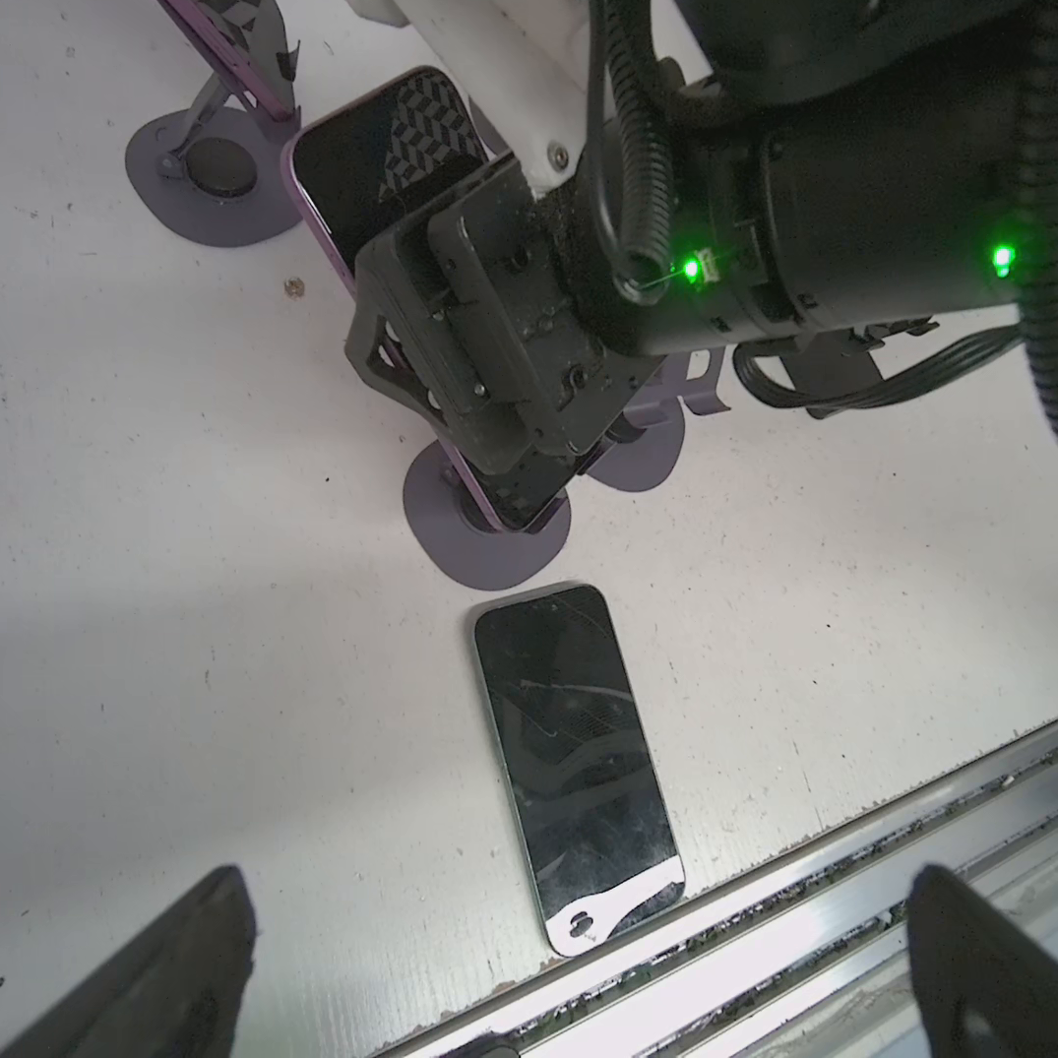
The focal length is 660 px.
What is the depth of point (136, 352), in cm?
31.1
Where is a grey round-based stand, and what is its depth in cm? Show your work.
Position in the image: (491, 559)
Edge pixels: (403, 493), (553, 557)
Size in pixels = sqrt((553 - 403)^2 + (557 - 493)^2) = 163 px
Actual size: about 8.2 cm
Depth = focal length * actual size / size in pixels = 660 * 8.2 / 163 = 33.2 cm
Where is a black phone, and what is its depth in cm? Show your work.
Position in the image: (584, 784)
Edge pixels: (511, 787), (649, 750)
Size in pixels = sqrt((649 - 511)^2 + (787 - 750)^2) = 143 px
Actual size: about 6.9 cm
Depth = focal length * actual size / size in pixels = 660 * 6.9 / 143 = 31.8 cm
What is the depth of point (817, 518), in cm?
41.0
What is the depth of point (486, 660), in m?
0.313
